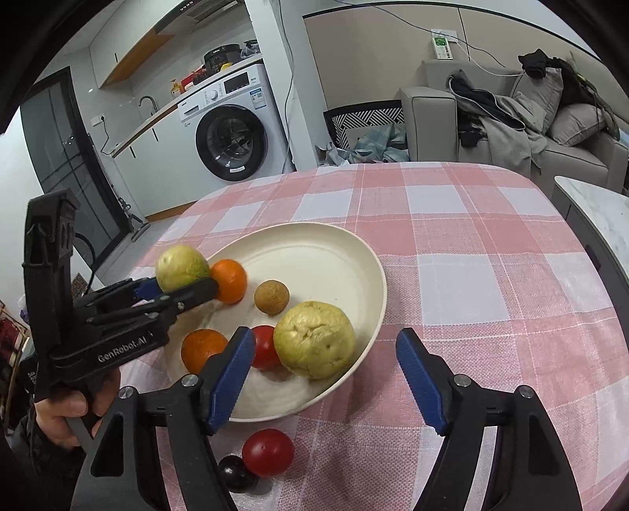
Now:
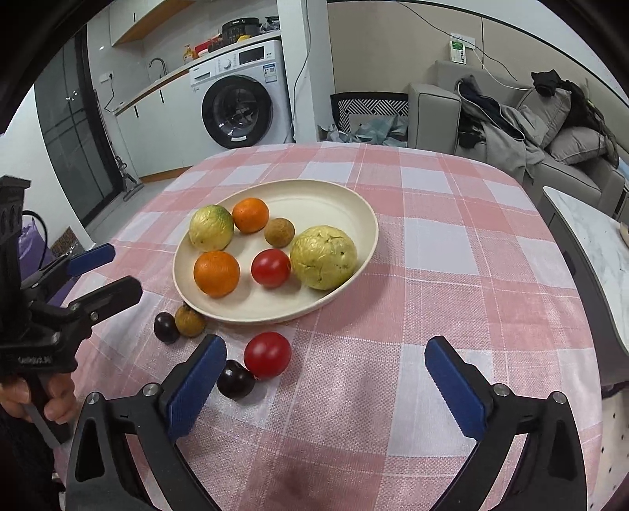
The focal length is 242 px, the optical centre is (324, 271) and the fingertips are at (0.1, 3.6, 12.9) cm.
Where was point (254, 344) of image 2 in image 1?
[251, 444]
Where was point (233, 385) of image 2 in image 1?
[235, 482]
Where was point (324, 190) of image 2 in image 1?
[321, 233]
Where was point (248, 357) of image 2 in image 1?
[247, 457]
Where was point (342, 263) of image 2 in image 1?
[332, 357]
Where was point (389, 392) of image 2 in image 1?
[407, 482]
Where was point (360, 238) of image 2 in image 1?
[366, 294]
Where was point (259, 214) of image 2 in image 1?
[236, 282]
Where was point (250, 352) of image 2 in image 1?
[248, 452]
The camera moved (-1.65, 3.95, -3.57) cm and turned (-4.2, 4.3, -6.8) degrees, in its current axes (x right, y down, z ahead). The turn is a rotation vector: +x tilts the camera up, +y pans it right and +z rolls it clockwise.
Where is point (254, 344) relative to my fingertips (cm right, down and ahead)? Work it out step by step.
Match in image 1: (251, 444)
Lens distortion: too large to triangulate
Depth ≈ 14.4 cm
Right of the camera ≈ -4.5 cm
Down from the camera ≈ 4.7 cm
From the fingertips = (right, down, depth) - fingertips = (-4.5, 4.7, 14.4) - (0.1, 3.6, 12.9) = (-4.6, 1.1, 1.5) cm
If I closed now, would that point be between the fingertips? maybe
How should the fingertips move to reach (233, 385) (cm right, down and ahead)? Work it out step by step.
Match in image 1: (235, 482)
Lens distortion: too large to triangulate
Depth ≈ 13.2 cm
Right of the camera ≈ -5.8 cm
Down from the camera ≈ 7.1 cm
From the fingertips = (right, down, depth) - fingertips = (-5.8, 7.1, 13.2) - (0.1, 3.6, 12.9) = (-5.9, 3.5, 0.3) cm
If I closed now, would that point be between the fingertips? no
